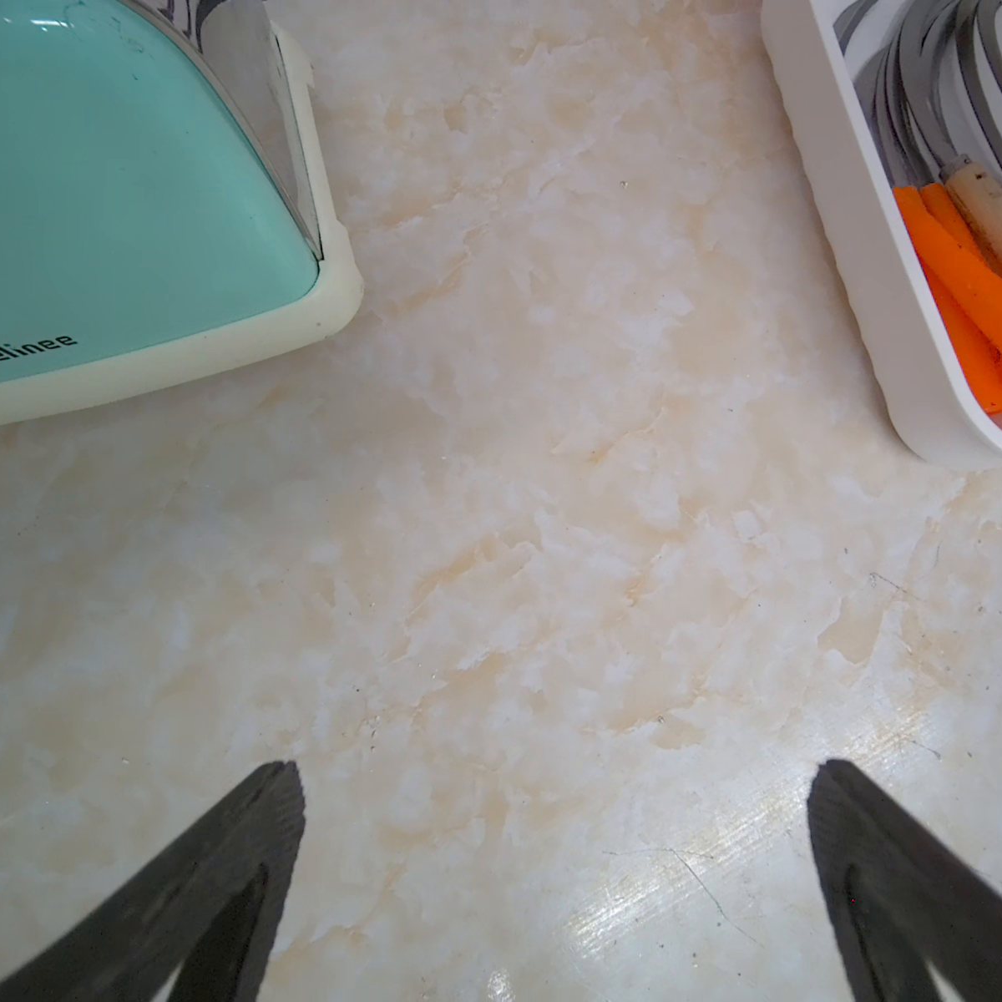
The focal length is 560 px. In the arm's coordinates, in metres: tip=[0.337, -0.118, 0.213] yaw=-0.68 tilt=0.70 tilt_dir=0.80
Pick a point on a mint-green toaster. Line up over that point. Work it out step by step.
Mint-green toaster: pixel (1, 215)
Going straight down, the gripper lands at: (521, 678)
Gap right in the image: about -0.173 m
Gap up in the image: about 0.147 m
Image right, in the arm's axes = (cos(yaw), sin(yaw)) = (cos(-0.68), sin(-0.68)) = (0.778, -0.629)
Image up, in the arm's axes = (-sin(yaw), cos(yaw)) = (0.629, 0.778)
Move = gap right * image right + gap up * image up = -0.173 * (0.778, -0.629) + 0.147 * (0.629, 0.778) = (-0.042, 0.223) m
Goal = tip + move = (0.337, -0.118) + (-0.042, 0.223) = (0.295, 0.105) m
Distance to move = sqrt((-0.042)^2 + 0.223^2) = 0.227 m
Lined up before the move (within 0.02 m)? 0.227 >= 0.02, so no
